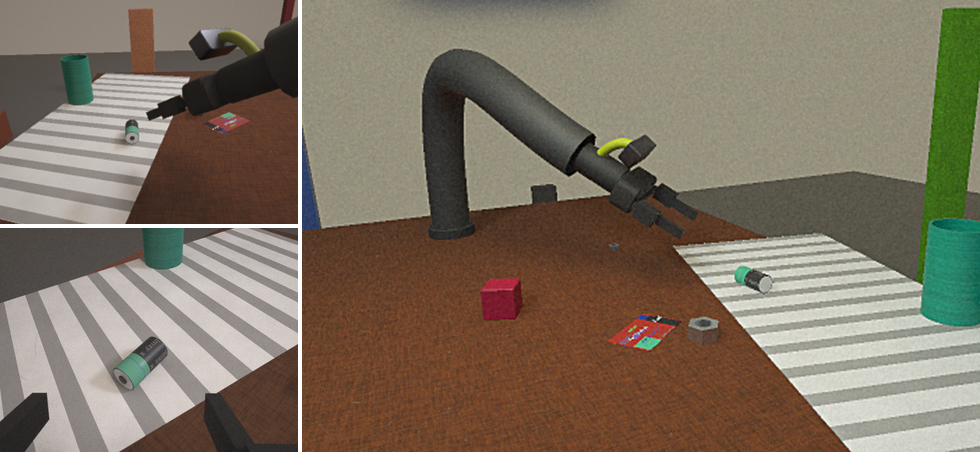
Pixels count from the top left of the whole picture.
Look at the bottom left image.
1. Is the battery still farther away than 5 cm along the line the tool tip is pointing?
yep
